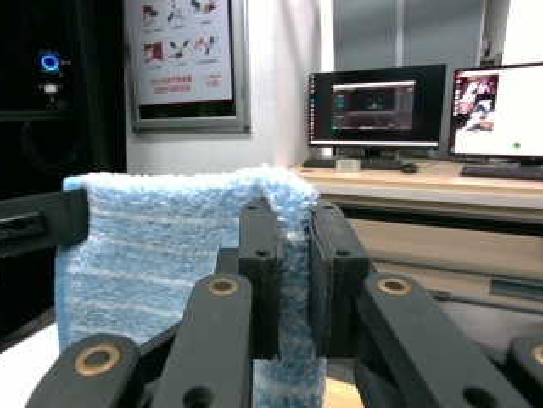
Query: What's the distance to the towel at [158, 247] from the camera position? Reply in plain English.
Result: Looks like 14.7 centimetres.
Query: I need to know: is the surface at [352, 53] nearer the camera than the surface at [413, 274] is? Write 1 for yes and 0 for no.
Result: 0
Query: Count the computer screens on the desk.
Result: There are two computer screens on the desk.
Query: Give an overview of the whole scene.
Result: A black gripper is holding a fluffy light blue towel in the foreground. Behind it is a desk with two lit monitors, keyboards and a mouse, and a framed poster with red pictures hangs on the wall. The left side is dark, with a glowing blue ring-shaped light.
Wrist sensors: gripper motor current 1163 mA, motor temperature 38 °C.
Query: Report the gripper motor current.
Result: 1163 mA.
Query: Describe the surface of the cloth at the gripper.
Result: It is fluffy and light blue, with paler whitish stripes running across it.
